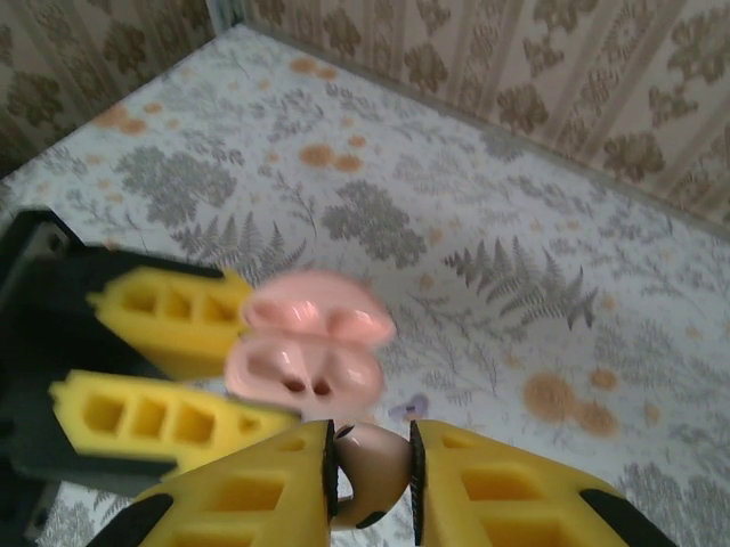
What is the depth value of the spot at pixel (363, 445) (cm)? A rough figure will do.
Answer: Roughly 9 cm from the viewpoint.
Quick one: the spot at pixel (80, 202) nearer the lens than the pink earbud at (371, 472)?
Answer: no
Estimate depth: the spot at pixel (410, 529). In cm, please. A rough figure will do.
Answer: The depth is 34 cm.
